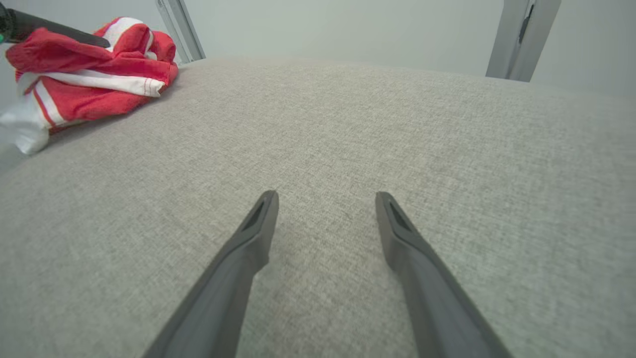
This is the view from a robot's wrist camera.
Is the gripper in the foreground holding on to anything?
No, its jaws are empty.
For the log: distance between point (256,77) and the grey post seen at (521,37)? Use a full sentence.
Measured in 3D, the distance from point (256,77) to the grey post seen at (521,37) is 44.8 centimeters.
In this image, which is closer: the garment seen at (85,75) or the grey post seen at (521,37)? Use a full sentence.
Comparing the garment seen at (85,75) with the grey post seen at (521,37), the nearer to the camera is the garment.
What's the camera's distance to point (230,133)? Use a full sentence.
The camera is separated from point (230,133) by 18.4 centimeters.
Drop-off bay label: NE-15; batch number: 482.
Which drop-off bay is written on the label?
The drop-off bay is NE-15.
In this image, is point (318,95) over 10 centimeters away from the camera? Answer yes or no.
Yes
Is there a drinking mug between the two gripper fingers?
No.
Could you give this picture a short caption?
Open gripper over a grey surface
